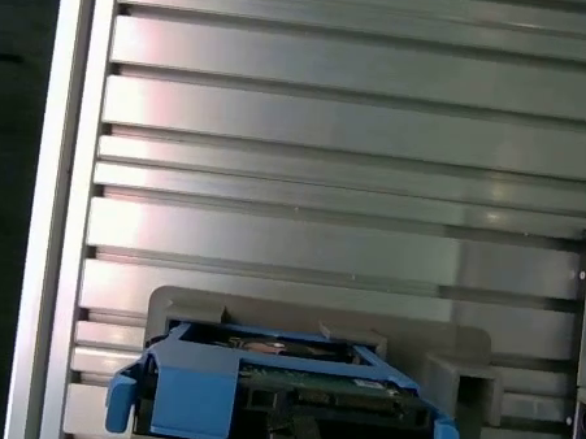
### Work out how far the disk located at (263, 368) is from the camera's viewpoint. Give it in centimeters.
Roughly 20.3 centimeters from the viewpoint.

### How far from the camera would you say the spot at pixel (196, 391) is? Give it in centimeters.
Around 16.6 centimeters.

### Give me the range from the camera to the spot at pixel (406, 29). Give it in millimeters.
About 345 millimeters.

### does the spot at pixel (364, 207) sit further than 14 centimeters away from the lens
yes

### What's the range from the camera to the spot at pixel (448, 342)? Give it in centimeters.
It's 33.0 centimeters away.

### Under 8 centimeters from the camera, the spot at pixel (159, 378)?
no

